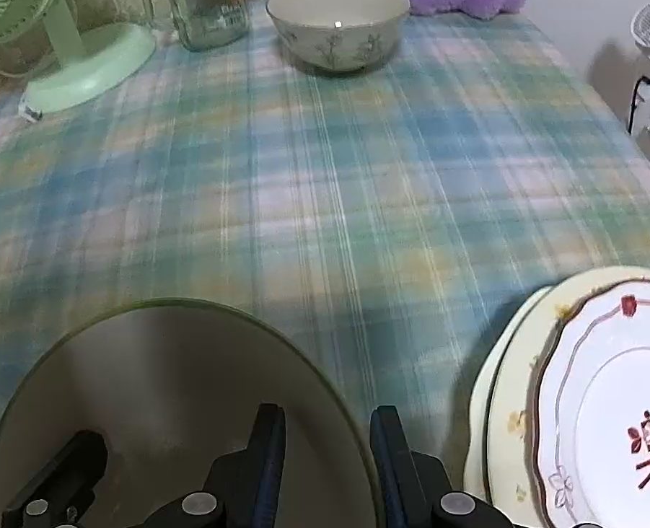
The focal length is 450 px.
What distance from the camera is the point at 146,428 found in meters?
0.14

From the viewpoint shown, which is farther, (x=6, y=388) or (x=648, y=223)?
(x=648, y=223)

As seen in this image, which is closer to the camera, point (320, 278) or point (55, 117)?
point (320, 278)

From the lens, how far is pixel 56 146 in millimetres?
362

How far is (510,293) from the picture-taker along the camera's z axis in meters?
0.26

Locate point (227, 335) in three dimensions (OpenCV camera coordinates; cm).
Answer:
(-2.7, 1.9, 11.9)

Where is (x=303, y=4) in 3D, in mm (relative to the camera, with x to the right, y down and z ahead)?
(-20, -249, 373)

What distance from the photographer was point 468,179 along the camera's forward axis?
0.31 metres

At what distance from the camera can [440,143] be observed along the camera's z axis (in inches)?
13.05

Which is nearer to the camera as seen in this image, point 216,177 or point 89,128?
point 216,177

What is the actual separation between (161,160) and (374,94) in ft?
0.61

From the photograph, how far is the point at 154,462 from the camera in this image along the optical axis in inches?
5.41

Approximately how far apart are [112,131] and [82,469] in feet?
1.09

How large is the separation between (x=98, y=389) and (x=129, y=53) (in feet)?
1.40

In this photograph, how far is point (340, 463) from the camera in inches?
3.70

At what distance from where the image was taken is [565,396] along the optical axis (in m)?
0.18

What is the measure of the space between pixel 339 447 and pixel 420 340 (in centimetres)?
15.6
